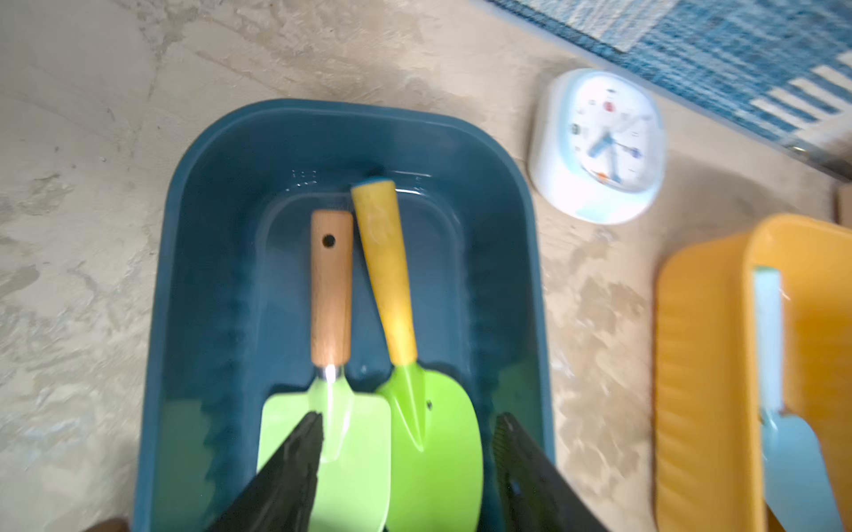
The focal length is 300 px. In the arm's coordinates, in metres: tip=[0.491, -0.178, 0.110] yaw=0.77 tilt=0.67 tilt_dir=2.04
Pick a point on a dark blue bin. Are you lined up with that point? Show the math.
Dark blue bin: pixel (207, 231)
Spot straight below the gripper: (380, 370)
Gap right in the picture ~ -0.084 m
Gap up in the picture ~ 0.068 m
Picture right, in the arm's axes = (cos(yaw), sin(yaw)) = (cos(0.77), sin(0.77)) = (0.718, 0.696)
Picture up, in the arm's axes = (-sin(yaw), cos(yaw)) = (-0.696, 0.718)
Move = gap right * picture right + gap up * picture up = -0.084 * (0.718, 0.696) + 0.068 * (-0.696, 0.718) = (-0.108, -0.010) m
Goal = tip + move = (0.491, -0.178) + (-0.108, -0.010) = (0.383, -0.188) m
Distance to move = sqrt((-0.108)**2 + (-0.010)**2) = 0.108 m
Lined up (within 0.02 m)? 0.108 >= 0.02, so no
